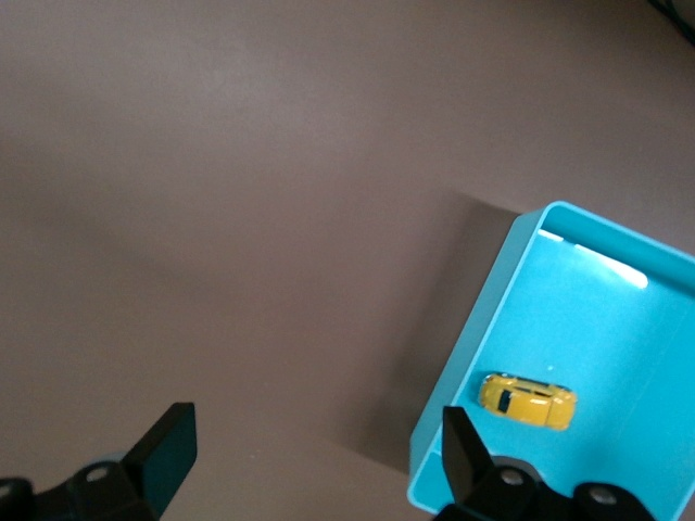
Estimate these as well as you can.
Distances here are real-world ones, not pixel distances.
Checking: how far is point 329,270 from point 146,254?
Approximately 8.7 inches.

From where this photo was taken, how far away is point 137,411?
Approximately 20.3 inches.

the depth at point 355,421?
Approximately 19.7 inches.

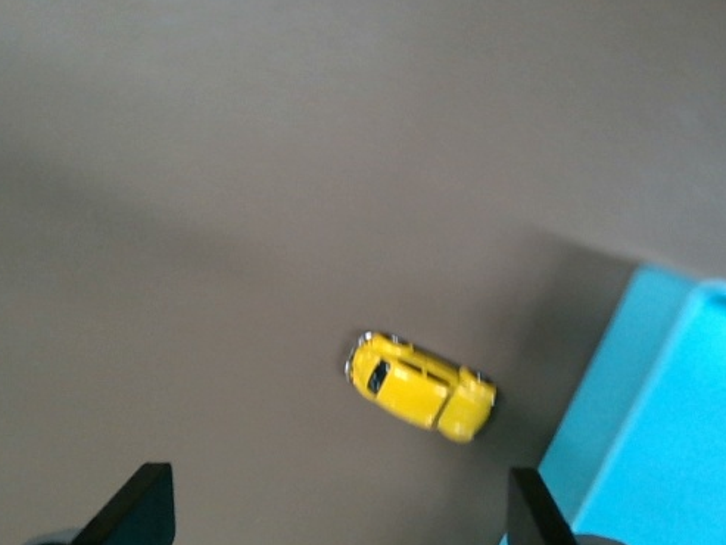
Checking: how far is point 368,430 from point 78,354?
Approximately 9.1 inches.

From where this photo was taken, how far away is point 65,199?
Approximately 16.5 inches.

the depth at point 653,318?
Approximately 12.9 inches.

